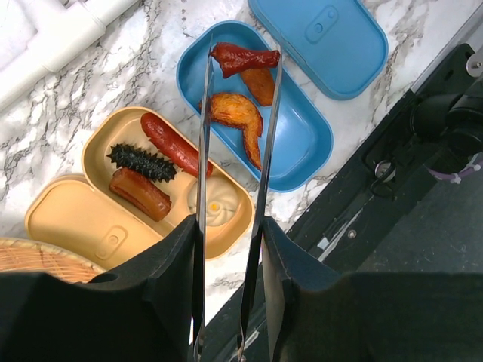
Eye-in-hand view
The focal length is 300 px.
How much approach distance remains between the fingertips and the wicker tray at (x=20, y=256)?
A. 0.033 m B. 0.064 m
B. 0.064 m
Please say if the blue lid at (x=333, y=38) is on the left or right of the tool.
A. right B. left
A. right
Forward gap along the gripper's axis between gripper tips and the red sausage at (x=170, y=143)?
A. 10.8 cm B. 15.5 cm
B. 15.5 cm
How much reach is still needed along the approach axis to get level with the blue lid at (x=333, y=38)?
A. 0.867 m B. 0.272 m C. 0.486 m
B. 0.272 m
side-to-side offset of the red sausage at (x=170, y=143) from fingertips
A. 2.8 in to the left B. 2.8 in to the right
A. 2.8 in to the left
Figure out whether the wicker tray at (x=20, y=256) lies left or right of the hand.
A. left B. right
A. left
